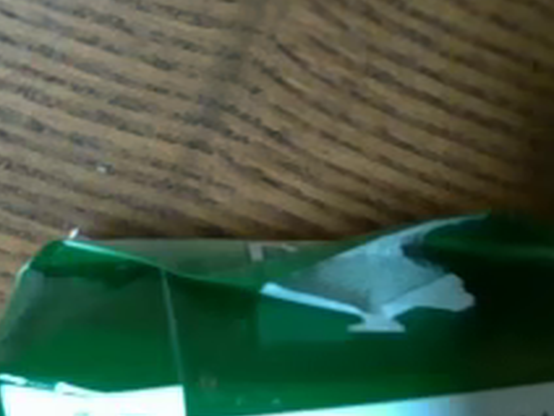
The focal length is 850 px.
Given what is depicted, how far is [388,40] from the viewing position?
0.260 ft

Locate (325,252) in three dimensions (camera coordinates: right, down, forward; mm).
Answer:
(4, 4, 73)

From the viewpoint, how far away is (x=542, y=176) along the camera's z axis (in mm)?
85

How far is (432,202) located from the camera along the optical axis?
3.37 inches

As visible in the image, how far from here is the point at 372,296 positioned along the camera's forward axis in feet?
0.21

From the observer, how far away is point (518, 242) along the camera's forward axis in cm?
7.8

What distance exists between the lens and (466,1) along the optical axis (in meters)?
0.08

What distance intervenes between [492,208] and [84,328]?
0.144 ft

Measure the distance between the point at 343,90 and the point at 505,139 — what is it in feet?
0.06

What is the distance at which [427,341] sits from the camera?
62 millimetres

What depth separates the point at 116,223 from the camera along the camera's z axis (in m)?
0.09

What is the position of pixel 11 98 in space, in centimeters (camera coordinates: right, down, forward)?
(-2.5, -1.0, 8.0)

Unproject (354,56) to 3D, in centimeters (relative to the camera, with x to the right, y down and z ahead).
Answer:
(0.7, -1.4, 8.0)

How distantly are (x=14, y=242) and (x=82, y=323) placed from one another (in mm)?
26

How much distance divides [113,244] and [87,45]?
1.8cm

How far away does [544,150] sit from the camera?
0.08m
